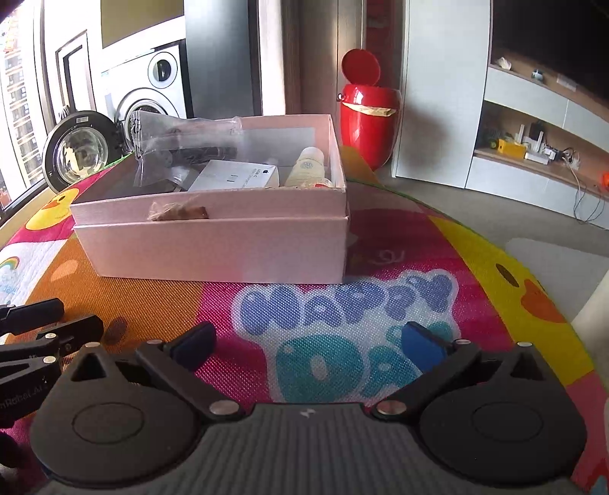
Q: Tell me how far into the scene the red bin at pixel (x=367, y=114) sits, measured from the camera.
A: 97.8 cm
Q: Tell me how far it is between the point at (x=327, y=145) and the pale bottle at pixel (x=308, y=168).
A: 6.1 cm
Q: What distance separates the white carton at pixel (x=236, y=177) from the camera?
A: 22.8 cm
Q: Along the viewing direction, how far away is the point at (x=181, y=326)?
A: 15.9 cm
Q: Is it the case that the small brown scrap at pixel (x=179, y=213) lies farther from the camera than the pale bottle at pixel (x=308, y=168)? (yes/no)
A: no
Q: Can you tell me whether the point at (x=146, y=155) or the point at (x=108, y=128) is closer to the camera?
A: the point at (x=146, y=155)
Q: what is distance of the point at (x=451, y=57) to the camera
A: 103.3 cm
Q: Looking at this photo, what's the depth of the point at (x=327, y=145)?
A: 30.9 cm
